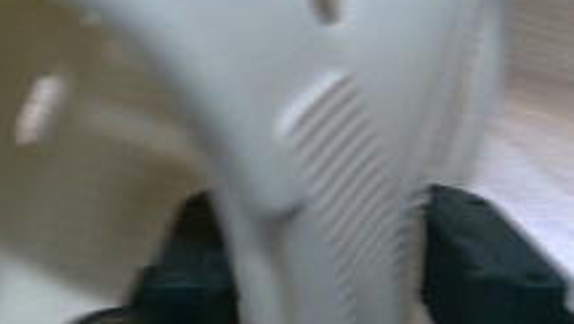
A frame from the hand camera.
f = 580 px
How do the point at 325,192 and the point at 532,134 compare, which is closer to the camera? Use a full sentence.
Of the point at 325,192 and the point at 532,134, the shallower in depth is the point at 325,192.

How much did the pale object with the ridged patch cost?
Can't tell from the photo

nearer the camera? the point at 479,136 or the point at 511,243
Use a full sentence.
Weighing the point at 479,136 against the point at 511,243 for camera distance, the nearer is the point at 511,243.

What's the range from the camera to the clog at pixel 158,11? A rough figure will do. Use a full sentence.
The z-distance from the camera to the clog at pixel 158,11 is 0.06 m.

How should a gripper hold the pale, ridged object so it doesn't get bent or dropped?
Firmly but gently

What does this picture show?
It is a blurry close-up of a pale, curved object with a ridged patch, with dark gripper fingers on either side of it.

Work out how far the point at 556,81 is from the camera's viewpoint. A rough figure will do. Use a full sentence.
In this image, the depth of the point at 556,81 is roughly 0.15 m.

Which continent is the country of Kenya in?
Kenya is in Africa.

